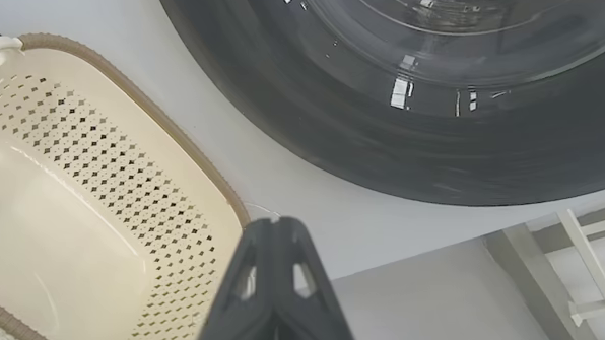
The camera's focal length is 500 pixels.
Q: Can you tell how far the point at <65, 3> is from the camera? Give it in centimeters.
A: The point at <65, 3> sits about 42.9 centimeters away.
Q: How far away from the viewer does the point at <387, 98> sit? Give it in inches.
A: 15.3 inches, roughly.
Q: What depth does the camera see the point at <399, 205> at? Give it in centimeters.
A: Roughly 49.3 centimeters from the viewpoint.
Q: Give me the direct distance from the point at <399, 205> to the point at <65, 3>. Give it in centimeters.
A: It's about 36.6 centimeters.
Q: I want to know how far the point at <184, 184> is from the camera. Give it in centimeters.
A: It's roughly 49.1 centimeters from the lens.
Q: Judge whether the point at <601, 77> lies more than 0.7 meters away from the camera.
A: nope
